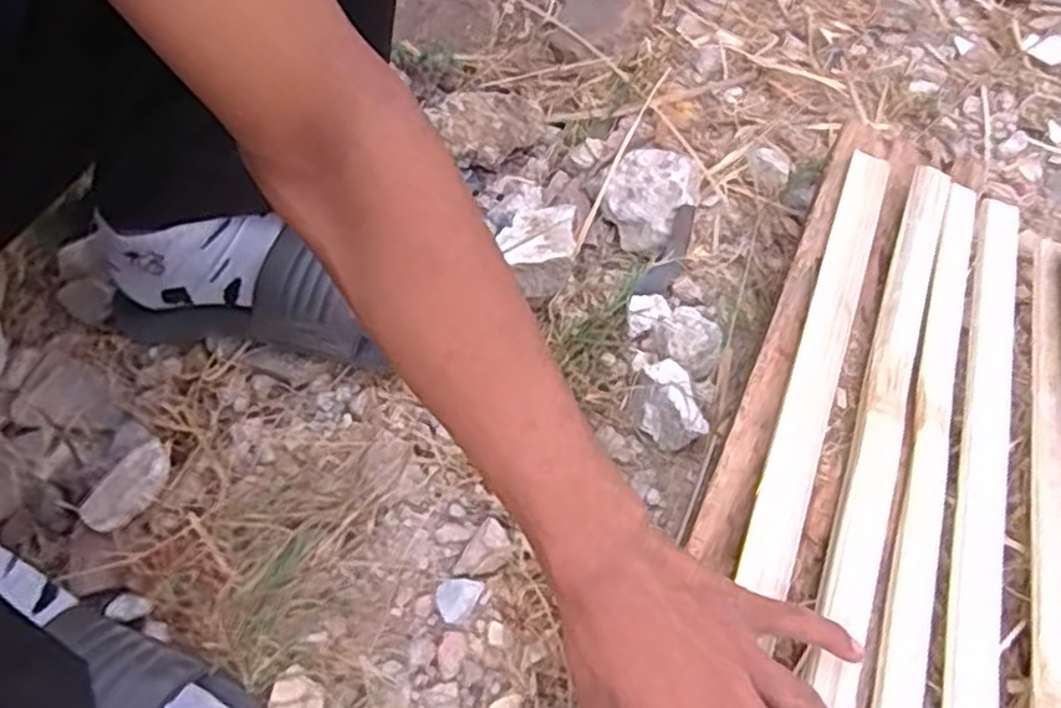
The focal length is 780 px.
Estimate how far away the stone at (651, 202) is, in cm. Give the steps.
Edge pixels: (650, 147), (650, 257)
Actual span ≈ 8.5 cm
Apparent span = 257 - 147 = 110 px
Depth = focal length · actual span / apparent span = 780 · 8.5 / 110 = 60.3 cm
